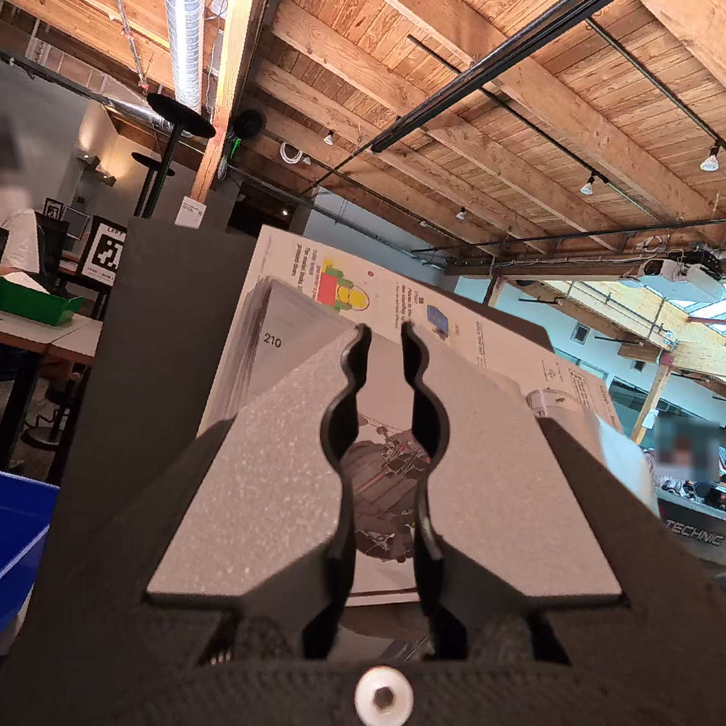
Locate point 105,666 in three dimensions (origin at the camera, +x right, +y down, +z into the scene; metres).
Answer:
(-0.030, 0.036, 0.056)

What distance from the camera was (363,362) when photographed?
0.123 m

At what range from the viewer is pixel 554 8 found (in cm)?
248.5

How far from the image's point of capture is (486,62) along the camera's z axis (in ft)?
10.252

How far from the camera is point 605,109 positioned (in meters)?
3.735

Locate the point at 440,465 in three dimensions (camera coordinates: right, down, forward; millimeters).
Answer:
(14, 19, 82)

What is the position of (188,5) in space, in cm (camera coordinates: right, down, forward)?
(-115.2, -237.3, 327.0)

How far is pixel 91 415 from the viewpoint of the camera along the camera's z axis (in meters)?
0.272

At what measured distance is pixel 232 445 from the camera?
8.9 centimetres

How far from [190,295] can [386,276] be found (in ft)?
0.584

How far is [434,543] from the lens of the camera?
6.9 centimetres

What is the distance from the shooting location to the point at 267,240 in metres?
0.407

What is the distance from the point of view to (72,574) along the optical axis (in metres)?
0.068
